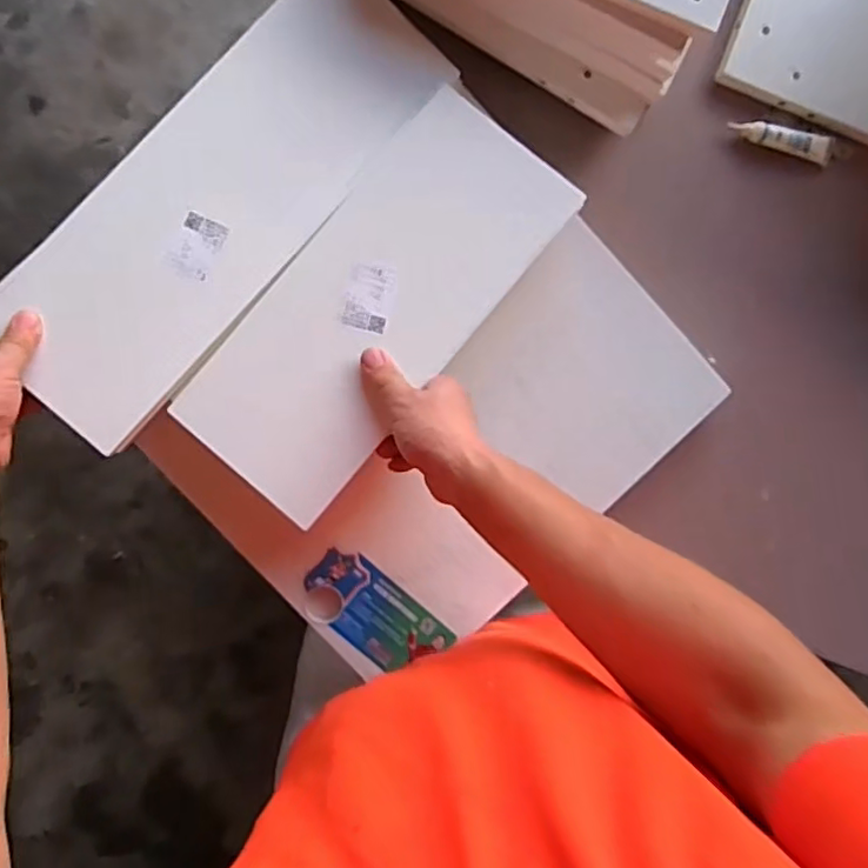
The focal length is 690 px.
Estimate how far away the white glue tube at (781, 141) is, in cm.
71.1
